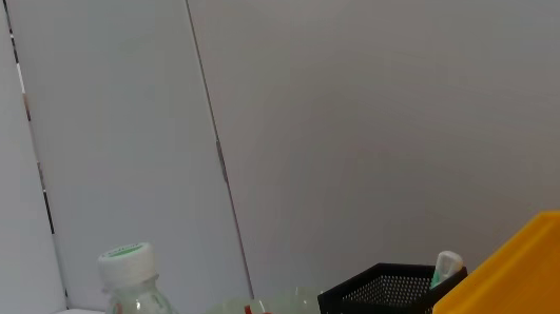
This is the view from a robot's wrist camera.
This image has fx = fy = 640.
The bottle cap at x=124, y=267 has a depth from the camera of 14 inches.
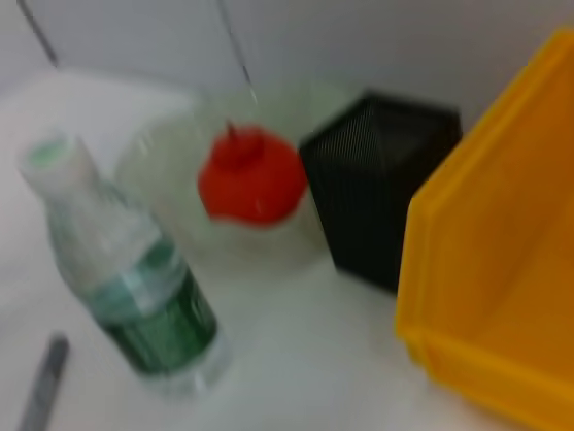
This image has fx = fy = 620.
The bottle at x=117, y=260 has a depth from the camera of 12 inches.
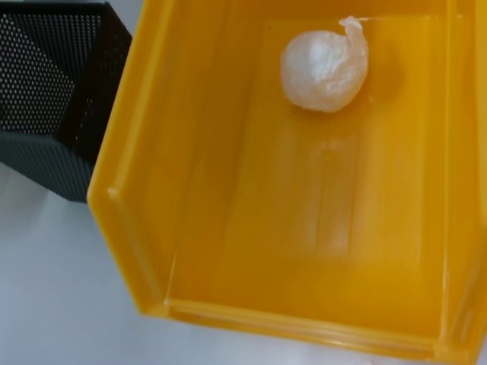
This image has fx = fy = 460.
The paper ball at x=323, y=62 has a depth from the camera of 10 inches.
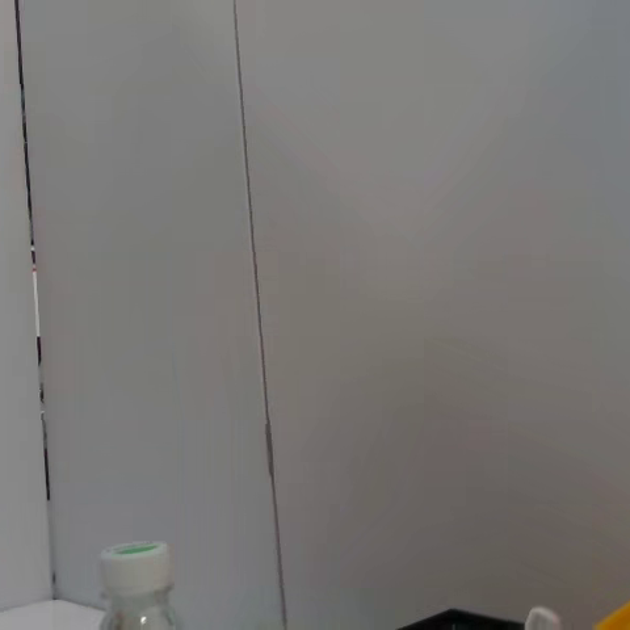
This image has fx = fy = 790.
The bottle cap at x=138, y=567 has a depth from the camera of 14 inches.
